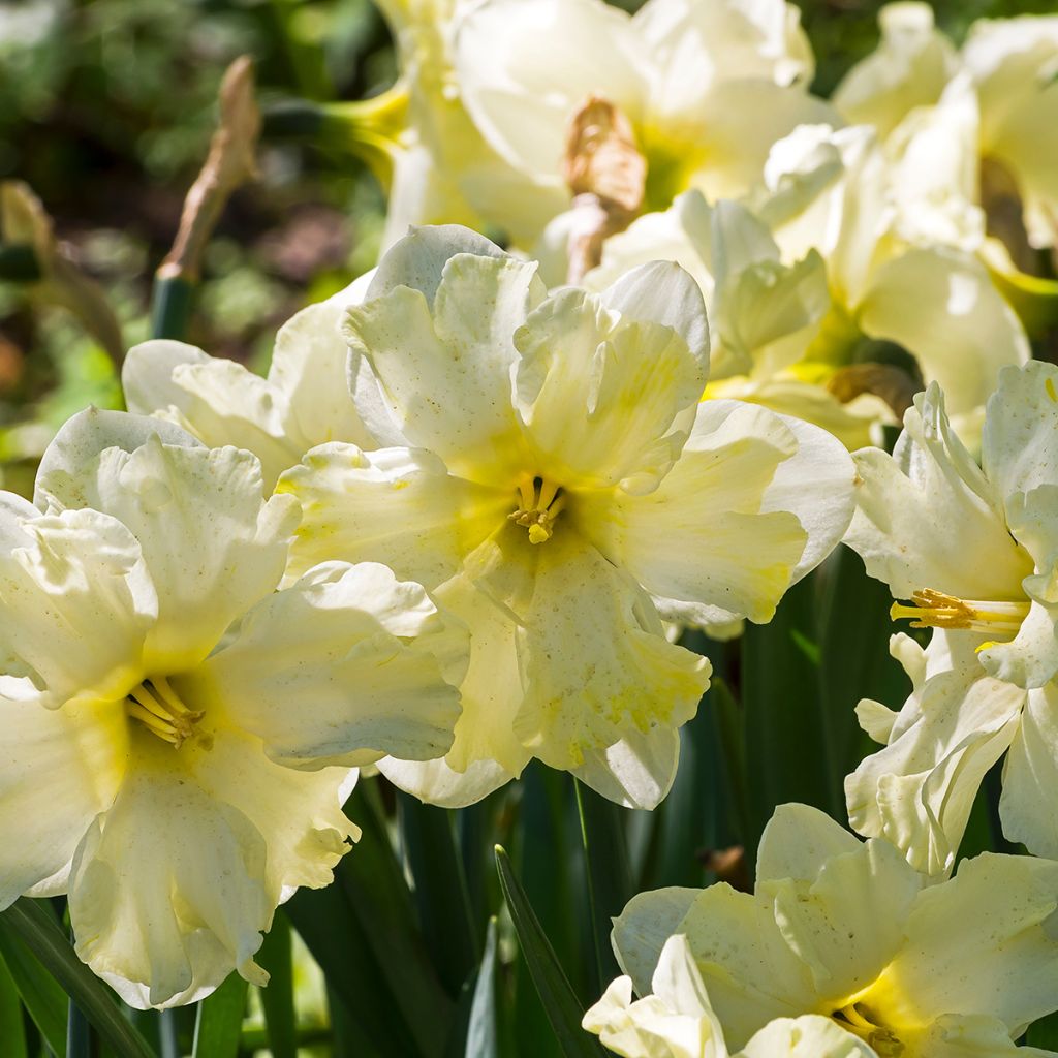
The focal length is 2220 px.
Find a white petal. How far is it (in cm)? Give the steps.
Pixel: (342, 670)
Endpoints: (187, 678), (465, 663)
Span in pixels = √((465 - 187)² + (678 - 663)²) = 278 px
Actual span ≈ 4.4 cm
Distance from the camera = focal length · actual span / span in pixels = 2220 · 4.4 / 278 = 35.1 cm
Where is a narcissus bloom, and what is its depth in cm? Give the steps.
Pixel: (562, 502)
Endpoints: (427, 231), (667, 786)
Span in pixels = √((667 - 427)² + (786 - 231)²) = 605 px
Actual span ≈ 10.2 cm
Distance from the camera = focal length · actual span / span in pixels = 2220 · 10.2 / 605 = 37.4 cm
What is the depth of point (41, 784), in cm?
35.3
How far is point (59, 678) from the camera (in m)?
0.350
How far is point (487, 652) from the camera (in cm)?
38.2
